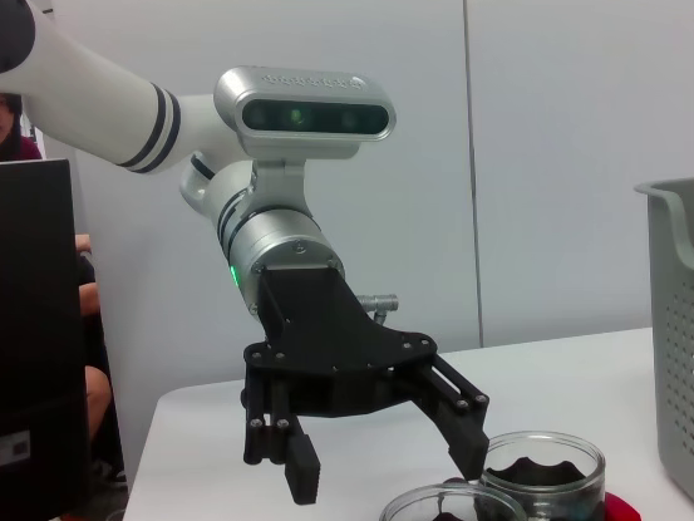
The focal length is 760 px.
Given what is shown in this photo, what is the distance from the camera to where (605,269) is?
33.51 inches

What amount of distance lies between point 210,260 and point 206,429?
0.199 metres

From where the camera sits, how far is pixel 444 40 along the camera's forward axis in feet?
2.566

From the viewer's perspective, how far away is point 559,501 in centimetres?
40.3

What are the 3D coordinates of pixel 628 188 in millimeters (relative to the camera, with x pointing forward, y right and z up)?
(836, 311, 79)

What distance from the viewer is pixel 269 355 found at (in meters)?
0.347

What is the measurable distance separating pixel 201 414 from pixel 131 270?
18.1 centimetres

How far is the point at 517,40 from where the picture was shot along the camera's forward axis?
790mm

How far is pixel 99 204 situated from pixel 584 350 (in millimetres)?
509

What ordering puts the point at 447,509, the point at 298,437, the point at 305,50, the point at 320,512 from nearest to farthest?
1. the point at 298,437
2. the point at 447,509
3. the point at 320,512
4. the point at 305,50

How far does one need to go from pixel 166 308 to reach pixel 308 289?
432 millimetres

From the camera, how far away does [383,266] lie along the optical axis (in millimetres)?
824

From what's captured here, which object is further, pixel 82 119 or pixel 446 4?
pixel 446 4

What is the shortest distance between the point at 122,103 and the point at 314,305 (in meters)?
0.171

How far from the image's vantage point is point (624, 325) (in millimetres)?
860

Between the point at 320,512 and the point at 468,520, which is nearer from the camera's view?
the point at 468,520

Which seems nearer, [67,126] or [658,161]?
[67,126]

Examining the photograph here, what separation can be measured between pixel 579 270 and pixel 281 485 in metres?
0.455

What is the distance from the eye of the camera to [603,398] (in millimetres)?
646

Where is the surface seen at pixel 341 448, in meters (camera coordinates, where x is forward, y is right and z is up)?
(0.599, -0.004, -0.148)

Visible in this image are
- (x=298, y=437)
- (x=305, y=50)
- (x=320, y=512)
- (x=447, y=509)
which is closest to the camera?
(x=298, y=437)

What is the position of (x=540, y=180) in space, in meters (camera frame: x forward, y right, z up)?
(0.825, 0.211, 0.088)

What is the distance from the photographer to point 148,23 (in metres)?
0.748
